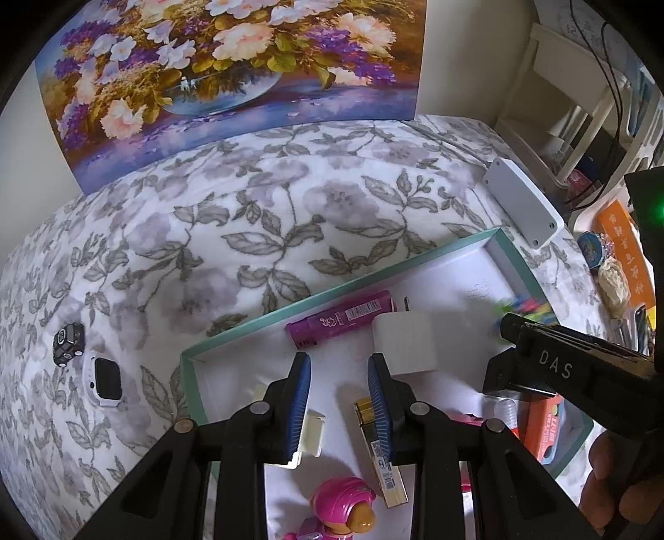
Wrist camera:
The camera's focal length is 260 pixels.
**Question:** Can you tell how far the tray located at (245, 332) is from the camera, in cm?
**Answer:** 16.5cm.

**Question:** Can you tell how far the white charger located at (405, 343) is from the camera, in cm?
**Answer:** 15.8cm.

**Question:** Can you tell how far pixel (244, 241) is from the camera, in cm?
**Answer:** 21.7cm.

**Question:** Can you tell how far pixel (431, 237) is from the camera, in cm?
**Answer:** 22.7cm.

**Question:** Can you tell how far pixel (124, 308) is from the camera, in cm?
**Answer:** 18.7cm.

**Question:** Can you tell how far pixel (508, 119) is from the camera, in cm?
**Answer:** 36.3cm.

